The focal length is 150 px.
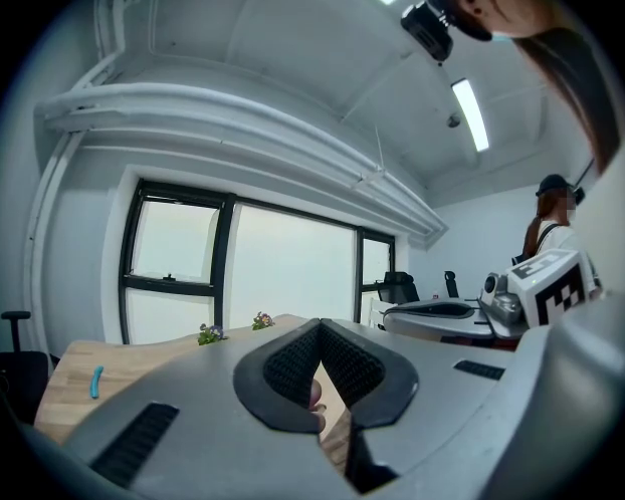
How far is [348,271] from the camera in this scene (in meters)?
1.992

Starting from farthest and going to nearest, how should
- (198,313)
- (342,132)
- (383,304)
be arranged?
(342,132), (383,304), (198,313)

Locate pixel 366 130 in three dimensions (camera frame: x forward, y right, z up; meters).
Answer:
(1.879, 0.819, 1.844)

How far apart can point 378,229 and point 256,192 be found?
5.747 ft

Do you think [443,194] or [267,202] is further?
[443,194]

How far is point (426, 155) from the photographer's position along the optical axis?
6.957 feet

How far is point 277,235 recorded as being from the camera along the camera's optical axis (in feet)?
5.065

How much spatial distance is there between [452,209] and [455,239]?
62.3cm

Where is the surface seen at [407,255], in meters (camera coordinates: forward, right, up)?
(2.257, 1.565, -0.096)

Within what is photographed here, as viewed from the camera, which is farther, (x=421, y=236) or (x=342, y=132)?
(x=421, y=236)

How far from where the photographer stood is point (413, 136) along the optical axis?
5.871ft

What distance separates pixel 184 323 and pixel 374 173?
2.110 m

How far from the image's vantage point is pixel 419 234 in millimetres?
2607

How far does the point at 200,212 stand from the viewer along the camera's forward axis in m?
1.164

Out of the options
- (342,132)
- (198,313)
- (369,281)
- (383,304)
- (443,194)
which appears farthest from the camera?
(443,194)

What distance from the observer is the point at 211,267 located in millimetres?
1169

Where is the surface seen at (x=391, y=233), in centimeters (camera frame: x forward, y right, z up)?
(231.4, 129.7, 27.1)

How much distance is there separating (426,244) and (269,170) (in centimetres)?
328.4

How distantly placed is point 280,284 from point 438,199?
11.580ft

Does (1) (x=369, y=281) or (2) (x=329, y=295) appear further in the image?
(1) (x=369, y=281)

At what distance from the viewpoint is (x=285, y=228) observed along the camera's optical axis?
159.5 centimetres

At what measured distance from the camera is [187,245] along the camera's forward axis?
3.620 ft

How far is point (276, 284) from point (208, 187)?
1.123 metres
